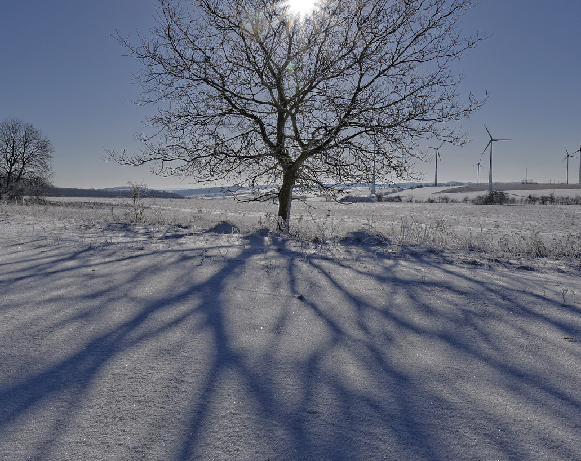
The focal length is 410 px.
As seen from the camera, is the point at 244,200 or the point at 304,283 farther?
the point at 244,200

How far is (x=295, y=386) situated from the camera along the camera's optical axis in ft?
6.48

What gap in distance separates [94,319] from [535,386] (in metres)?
2.78

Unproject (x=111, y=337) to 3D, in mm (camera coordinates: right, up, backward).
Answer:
(-1098, -671, -2567)

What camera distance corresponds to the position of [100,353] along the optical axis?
2319mm

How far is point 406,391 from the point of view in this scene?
1916 mm

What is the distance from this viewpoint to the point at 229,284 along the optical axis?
13.2ft

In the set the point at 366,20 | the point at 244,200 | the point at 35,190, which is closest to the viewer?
the point at 366,20

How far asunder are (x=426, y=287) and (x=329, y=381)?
2318mm

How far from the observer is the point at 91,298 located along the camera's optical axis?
11.2ft

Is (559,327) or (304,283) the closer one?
(559,327)

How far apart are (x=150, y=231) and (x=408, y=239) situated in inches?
212

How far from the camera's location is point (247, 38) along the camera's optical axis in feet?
31.0

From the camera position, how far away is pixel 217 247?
21.0 feet

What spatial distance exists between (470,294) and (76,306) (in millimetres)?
3378

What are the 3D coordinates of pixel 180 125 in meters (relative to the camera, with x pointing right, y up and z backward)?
(-2.44, 2.32, -9.74)

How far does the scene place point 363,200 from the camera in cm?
5042

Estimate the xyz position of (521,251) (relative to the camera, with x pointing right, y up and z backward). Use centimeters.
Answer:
(394, -37, -679)

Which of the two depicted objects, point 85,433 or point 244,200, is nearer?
point 85,433

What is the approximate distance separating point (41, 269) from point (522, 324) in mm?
4594

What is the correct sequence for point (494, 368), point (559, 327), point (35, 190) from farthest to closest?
1. point (35, 190)
2. point (559, 327)
3. point (494, 368)

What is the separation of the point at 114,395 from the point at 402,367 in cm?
146

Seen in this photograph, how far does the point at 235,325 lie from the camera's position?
2867mm
